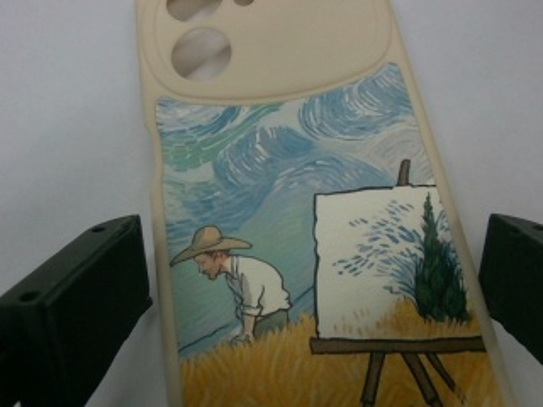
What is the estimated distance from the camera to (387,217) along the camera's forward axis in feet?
0.32

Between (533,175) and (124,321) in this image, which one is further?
(533,175)

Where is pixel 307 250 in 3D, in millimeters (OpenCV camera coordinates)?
(9, 12, 94)

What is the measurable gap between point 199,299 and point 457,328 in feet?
0.21

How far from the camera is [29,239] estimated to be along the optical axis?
0.11 metres

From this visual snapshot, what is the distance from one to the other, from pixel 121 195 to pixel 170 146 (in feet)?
0.07

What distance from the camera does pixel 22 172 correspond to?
0.12 m

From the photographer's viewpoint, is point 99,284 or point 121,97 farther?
point 121,97

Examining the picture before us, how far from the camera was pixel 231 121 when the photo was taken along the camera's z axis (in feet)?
0.35

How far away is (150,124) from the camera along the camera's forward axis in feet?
0.35

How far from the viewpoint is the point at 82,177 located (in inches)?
4.49

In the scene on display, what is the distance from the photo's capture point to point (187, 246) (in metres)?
0.10

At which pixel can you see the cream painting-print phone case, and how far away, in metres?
(297, 211), 0.097 metres

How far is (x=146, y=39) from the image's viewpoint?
0.12 meters

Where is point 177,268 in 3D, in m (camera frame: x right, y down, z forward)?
(-0.023, 0.016, 0.092)

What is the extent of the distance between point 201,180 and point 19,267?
0.191 feet

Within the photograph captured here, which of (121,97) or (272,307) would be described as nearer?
(272,307)

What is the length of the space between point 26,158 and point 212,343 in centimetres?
8.3
